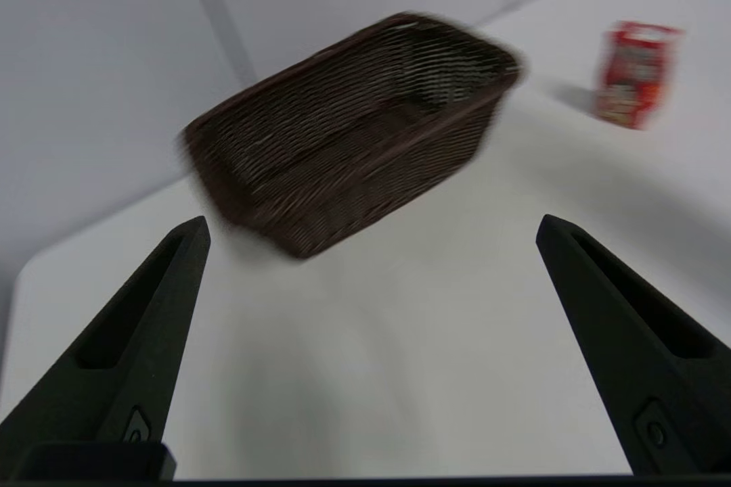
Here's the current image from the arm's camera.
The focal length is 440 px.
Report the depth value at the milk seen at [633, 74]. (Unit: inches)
Somewhere near 15.5in.

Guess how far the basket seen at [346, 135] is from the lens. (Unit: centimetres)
52.7cm from the camera.

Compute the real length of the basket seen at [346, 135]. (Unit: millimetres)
I'd put the basket seen at [346, 135] at 288mm.

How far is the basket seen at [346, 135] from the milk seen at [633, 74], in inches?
Somewhere around 11.6in.

